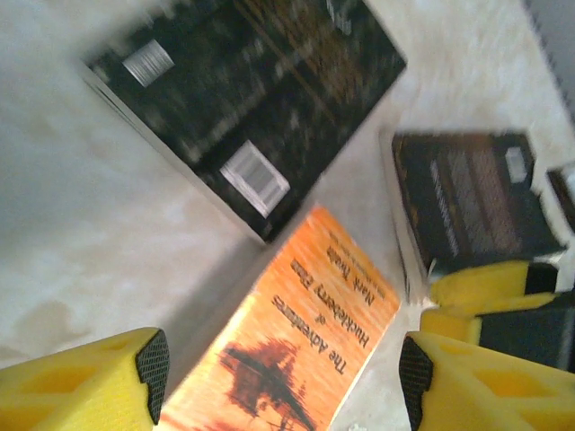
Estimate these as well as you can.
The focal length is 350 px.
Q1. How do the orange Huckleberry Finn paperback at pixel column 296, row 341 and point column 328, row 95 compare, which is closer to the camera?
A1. The orange Huckleberry Finn paperback at pixel column 296, row 341.

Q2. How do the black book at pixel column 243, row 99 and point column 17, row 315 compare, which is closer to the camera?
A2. Point column 17, row 315.

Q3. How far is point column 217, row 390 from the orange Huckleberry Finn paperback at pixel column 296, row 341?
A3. 54 millimeters.

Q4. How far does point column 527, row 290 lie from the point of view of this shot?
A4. 223 millimeters.

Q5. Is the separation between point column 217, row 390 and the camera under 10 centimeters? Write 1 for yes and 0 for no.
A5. 0

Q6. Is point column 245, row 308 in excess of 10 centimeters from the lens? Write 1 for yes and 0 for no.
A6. 1

